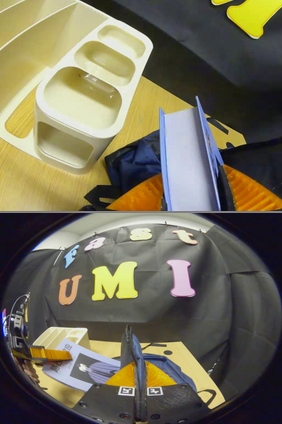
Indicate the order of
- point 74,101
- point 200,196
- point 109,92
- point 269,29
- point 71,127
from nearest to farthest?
1. point 200,196
2. point 71,127
3. point 74,101
4. point 109,92
5. point 269,29

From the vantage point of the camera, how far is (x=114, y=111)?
0.211 m

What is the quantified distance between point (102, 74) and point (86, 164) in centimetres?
14.0

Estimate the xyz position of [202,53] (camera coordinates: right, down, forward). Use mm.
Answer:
(182, -184, 487)

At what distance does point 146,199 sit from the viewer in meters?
0.100

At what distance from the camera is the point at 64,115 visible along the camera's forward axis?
6.54 inches

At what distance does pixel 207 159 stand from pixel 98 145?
0.391ft

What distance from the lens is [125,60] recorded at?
0.256 metres

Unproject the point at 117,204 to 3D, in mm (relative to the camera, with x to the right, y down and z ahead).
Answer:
(-21, 70, 94)

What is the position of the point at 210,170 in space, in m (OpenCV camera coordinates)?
(0.043, 0.051, 0.102)

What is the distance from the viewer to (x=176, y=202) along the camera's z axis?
0.323 feet

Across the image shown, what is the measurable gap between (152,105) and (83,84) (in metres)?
0.305

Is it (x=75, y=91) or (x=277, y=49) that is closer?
(x=75, y=91)

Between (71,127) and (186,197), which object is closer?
(186,197)

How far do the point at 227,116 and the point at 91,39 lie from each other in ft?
1.929

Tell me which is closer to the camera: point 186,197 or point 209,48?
point 186,197

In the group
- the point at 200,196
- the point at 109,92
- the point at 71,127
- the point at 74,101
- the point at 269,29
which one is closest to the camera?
the point at 200,196

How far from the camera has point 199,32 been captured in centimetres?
45.1

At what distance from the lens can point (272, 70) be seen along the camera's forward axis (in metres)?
0.436

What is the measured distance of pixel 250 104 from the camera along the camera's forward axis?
1.790 ft

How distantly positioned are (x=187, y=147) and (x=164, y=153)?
19 mm

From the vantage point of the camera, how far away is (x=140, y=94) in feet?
1.661

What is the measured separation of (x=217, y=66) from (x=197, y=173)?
19.10 inches
